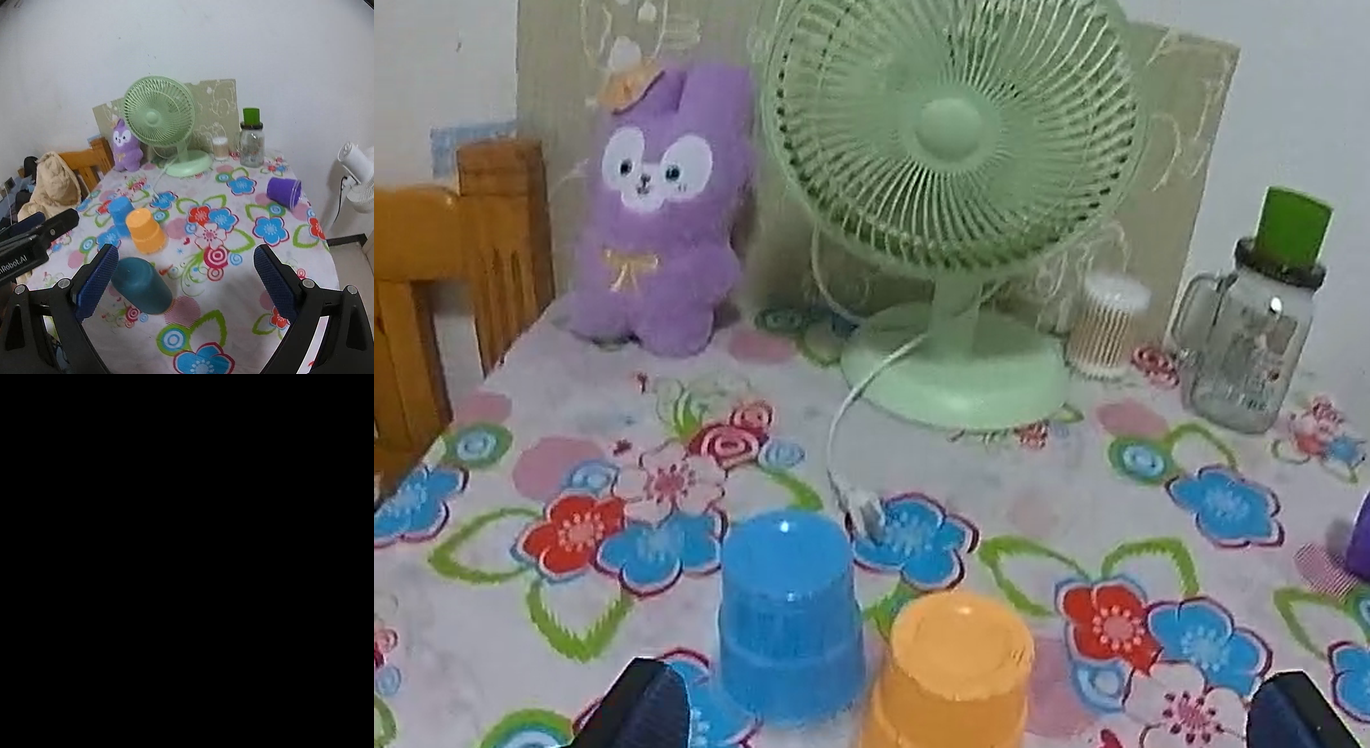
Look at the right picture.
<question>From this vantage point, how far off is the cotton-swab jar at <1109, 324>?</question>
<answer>around 62.2 cm</answer>
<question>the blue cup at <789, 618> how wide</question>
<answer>around 5.8 cm</answer>
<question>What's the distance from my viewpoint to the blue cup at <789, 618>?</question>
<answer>around 29.4 cm</answer>
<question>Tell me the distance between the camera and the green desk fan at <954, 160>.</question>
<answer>around 40.7 cm</answer>
